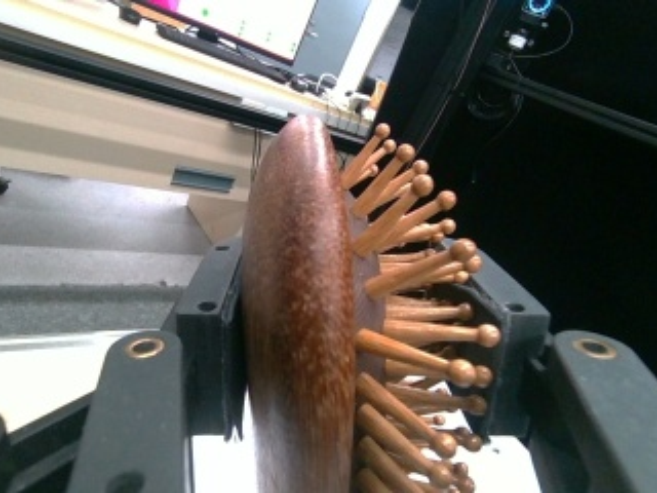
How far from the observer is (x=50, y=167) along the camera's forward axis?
1.146 meters

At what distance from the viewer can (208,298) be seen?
0.275 feet

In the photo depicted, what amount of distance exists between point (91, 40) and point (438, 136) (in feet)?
3.152

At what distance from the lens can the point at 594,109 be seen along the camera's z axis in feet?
3.610

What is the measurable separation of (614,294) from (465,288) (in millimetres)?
1250

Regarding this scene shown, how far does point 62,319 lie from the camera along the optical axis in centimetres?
114.6

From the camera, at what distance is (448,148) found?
4.606 ft

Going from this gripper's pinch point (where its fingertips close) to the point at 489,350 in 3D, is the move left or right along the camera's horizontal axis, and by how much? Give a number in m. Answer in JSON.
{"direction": "right", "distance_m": 0.028}

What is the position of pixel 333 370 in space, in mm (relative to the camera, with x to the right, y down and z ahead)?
(1, 19, 67)

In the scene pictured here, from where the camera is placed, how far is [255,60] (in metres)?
1.536

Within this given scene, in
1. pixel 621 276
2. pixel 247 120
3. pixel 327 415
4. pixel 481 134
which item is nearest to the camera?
pixel 327 415

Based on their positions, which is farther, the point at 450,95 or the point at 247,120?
the point at 450,95

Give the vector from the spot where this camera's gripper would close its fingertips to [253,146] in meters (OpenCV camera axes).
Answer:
(-0.248, -0.331, 1.322)

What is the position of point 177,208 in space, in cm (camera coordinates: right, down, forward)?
(-68.3, -17.1, 196.2)

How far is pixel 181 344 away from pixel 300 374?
0.070 feet

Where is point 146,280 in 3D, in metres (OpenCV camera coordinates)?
(-0.608, 0.114, 1.441)

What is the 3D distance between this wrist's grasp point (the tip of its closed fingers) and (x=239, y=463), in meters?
0.274

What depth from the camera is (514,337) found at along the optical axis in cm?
8.2

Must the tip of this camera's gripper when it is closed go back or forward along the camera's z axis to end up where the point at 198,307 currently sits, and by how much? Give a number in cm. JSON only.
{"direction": "back", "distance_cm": 3.2}

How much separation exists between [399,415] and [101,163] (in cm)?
133.7

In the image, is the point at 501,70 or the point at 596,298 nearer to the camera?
the point at 596,298

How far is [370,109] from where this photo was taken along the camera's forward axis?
5.457 feet

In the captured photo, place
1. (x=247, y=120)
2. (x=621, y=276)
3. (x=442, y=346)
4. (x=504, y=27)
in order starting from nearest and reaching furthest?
(x=442, y=346), (x=247, y=120), (x=621, y=276), (x=504, y=27)

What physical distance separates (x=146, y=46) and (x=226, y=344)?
1228mm

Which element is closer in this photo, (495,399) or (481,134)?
(495,399)

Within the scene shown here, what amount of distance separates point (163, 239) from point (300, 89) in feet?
2.544

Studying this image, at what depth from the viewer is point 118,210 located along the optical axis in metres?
1.733
